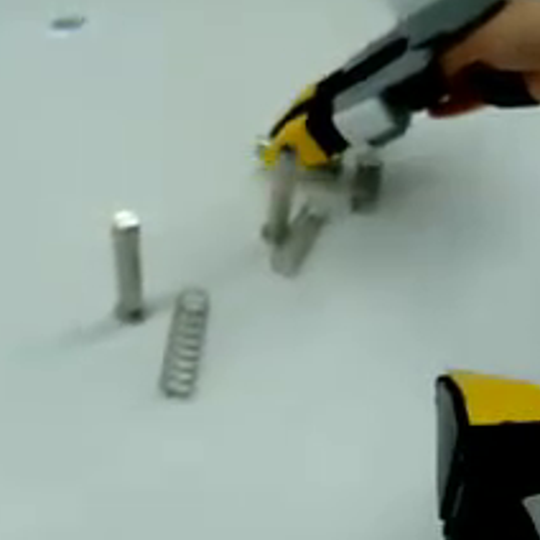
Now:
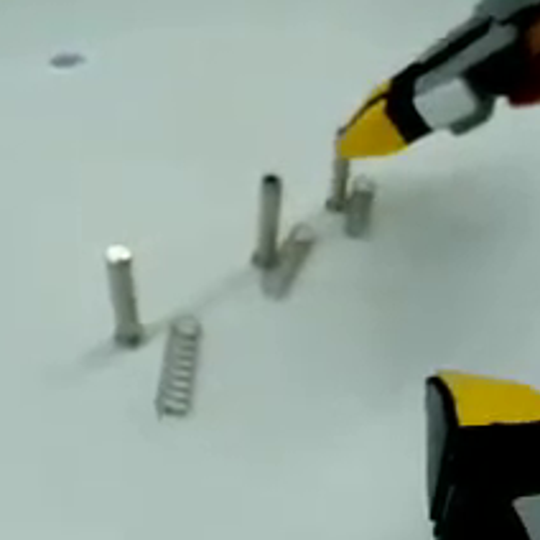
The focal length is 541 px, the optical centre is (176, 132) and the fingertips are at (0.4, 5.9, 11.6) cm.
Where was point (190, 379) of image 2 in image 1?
[196, 359]
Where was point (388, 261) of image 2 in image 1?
[398, 244]
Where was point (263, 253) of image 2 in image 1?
[274, 226]
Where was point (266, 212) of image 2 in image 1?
[277, 183]
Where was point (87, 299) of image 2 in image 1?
[88, 271]
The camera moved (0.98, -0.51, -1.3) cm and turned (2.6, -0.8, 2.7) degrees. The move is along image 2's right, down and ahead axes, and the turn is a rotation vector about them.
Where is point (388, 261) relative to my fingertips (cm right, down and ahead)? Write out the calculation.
Same point in image 1: (398, 244)
Lens distortion: significant, but it mostly cancels in the depth
Without the rotation = (398, 244) rotated by (-2.6, 0.8, -2.7) degrees = (415, 260)
Disparity in x = 415 - 388 = 27 px
Pixels from centre = 415 - 176 = 239 px
Depth = (focal length * move right - pixels from centre * move ahead) / disparity = (541 * 0.98 - 239 * (-1.3)) / 27 = (530.18 - (-310.7)) / 27 = 840.88 / 27 = 31.1 cm
Right of the camera: about 13.2 cm
Down from the camera: about 8.0 cm
Offset = (right, down, depth) - fingertips = (13.2, 8.0, 31.1) - (0.4, 5.9, 11.6) = (12.8, 2.1, 19.5) cm
If I closed now, would that point be between the fingertips? no
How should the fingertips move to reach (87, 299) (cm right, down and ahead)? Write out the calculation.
Same point in image 1: (88, 271)
Lens distortion: small
Without the rotation = (88, 271) rotated by (-2.6, 0.8, -2.7) degrees = (102, 301)
Disparity in x = 102 - 87 = 15 px
Pixels from centre = 102 - 176 = -74 px
Depth = (focal length * move right - pixels from centre * move ahead) / disparity = (541 * 0.98 - (-74) * (-1.3)) / 15 = (530.18 - 96.2) / 15 = 433.98 / 15 = 28.9 cm
Right of the camera: about -5.0 cm
Down from the camera: about 9.3 cm
Offset = (right, down, depth) - fingertips = (-5.0, 9.3, 28.9) - (0.4, 5.9, 11.6) = (-5.4, 3.4, 17.3) cm
If I closed now, would that point be between the fingertips? no
